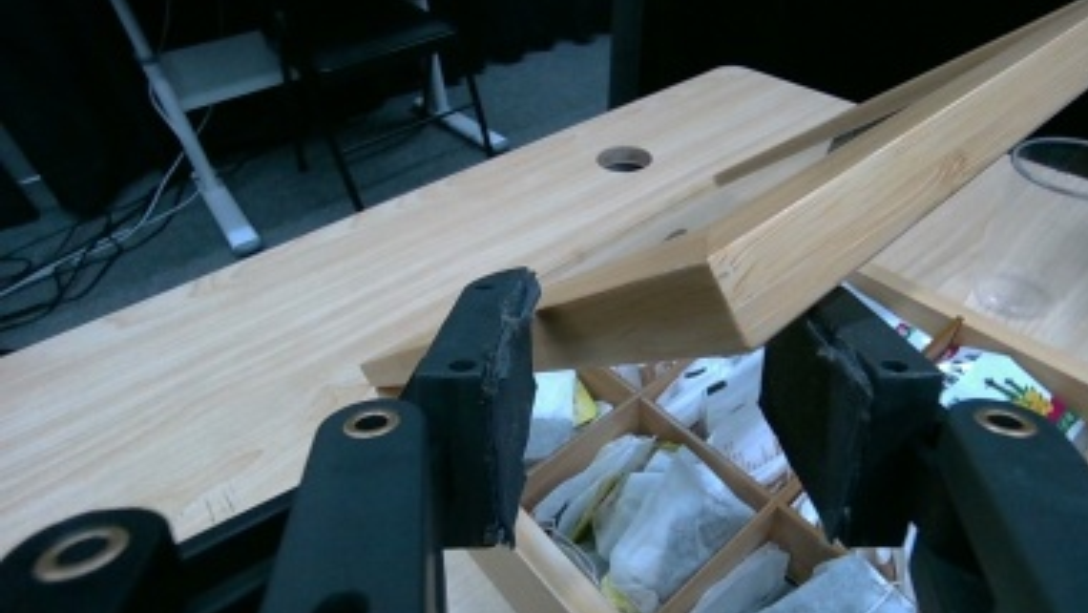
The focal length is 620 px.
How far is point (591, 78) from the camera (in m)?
2.435
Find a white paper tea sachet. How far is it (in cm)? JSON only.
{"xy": [751, 585], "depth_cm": 21.9}
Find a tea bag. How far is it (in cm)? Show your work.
Position in the image: (694, 514)
Edge pixels: (614, 585), (721, 478)
Apparent span = sqrt((721 - 614)**2 + (585 - 478)**2) = 151 px
Actual span ~ 5.4 cm
Distance from the camera = focal length * actual span / apparent span = 620 * 5.4 / 151 = 22.2 cm
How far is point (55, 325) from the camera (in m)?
1.405
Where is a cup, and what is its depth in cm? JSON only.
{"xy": [1043, 230], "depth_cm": 35.1}
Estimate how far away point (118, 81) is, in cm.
170.4
